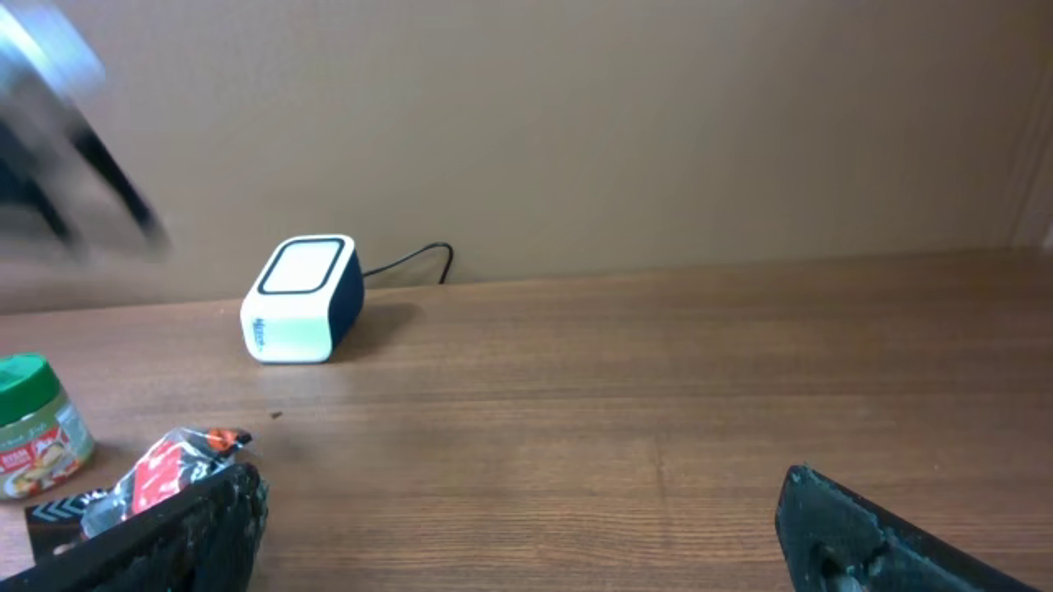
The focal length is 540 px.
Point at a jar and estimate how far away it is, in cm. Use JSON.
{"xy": [45, 438], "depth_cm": 37.1}
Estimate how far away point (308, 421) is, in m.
0.426
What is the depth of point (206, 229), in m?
0.641
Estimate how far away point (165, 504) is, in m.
0.074
